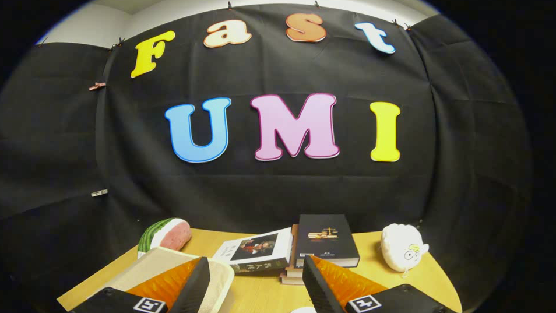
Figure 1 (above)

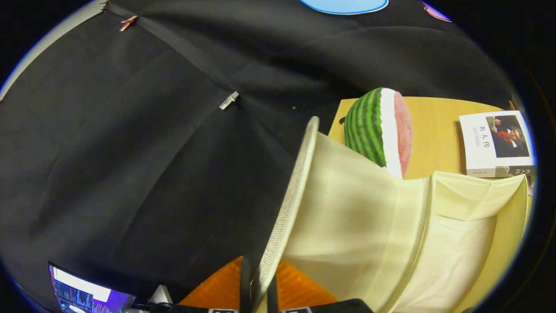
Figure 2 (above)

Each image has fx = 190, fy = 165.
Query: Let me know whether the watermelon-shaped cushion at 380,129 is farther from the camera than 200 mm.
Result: Yes.
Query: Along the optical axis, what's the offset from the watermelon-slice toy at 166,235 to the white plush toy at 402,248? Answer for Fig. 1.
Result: -110 mm.
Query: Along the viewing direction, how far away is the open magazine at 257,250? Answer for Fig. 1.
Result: 499 mm.
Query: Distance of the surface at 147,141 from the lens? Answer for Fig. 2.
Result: 578 mm.
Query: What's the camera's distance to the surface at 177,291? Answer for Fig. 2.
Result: 532 mm.
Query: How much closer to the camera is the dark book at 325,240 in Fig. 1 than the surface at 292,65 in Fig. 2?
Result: 158 mm.
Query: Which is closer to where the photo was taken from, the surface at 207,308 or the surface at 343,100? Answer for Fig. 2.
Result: The surface at 207,308.
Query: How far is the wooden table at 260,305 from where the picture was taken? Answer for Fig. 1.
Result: 339 mm.
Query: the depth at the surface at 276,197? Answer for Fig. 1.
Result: 859 mm.
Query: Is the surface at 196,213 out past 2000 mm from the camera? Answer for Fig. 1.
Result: No.
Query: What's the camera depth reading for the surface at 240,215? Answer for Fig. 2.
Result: 810 mm.
